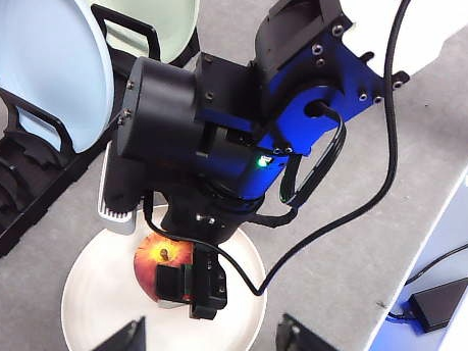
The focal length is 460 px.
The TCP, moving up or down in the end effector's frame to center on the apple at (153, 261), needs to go 84 mm down.
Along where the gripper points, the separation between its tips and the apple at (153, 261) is 243 mm.
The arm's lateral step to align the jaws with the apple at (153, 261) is 50 mm to the left.
